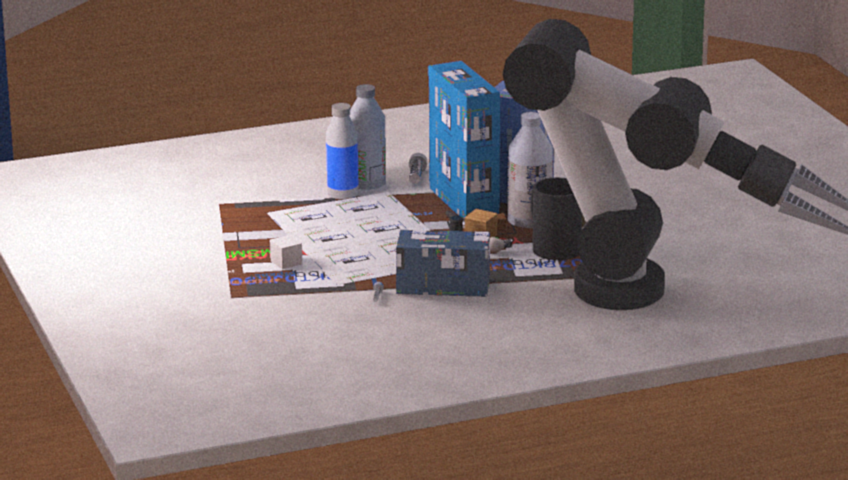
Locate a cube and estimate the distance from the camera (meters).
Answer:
(481, 222), 4.173 meters

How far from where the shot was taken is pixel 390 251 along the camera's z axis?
13.648ft

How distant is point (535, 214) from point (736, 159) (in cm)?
39.4

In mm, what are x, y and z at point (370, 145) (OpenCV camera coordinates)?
(-87, -153, 4356)

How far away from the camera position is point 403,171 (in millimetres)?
4456

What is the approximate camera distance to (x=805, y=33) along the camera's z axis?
7144mm

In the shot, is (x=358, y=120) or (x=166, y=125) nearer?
(x=358, y=120)

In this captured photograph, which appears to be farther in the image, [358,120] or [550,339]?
[358,120]

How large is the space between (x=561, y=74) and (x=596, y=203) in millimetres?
209

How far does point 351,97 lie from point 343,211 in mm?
2595

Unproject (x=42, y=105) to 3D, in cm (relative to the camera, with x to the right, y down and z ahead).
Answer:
(-97.1, -34.2, 683.7)

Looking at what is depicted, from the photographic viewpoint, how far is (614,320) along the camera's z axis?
12.907 ft

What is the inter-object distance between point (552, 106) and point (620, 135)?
739 millimetres

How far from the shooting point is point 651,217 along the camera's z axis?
13.022 ft

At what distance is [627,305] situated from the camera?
395.6 cm

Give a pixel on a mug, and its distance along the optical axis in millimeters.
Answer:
(555, 219), 4099 millimeters

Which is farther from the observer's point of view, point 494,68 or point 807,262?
point 494,68

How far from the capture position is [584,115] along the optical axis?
3899 millimetres

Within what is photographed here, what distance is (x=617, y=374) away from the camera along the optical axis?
3775 mm
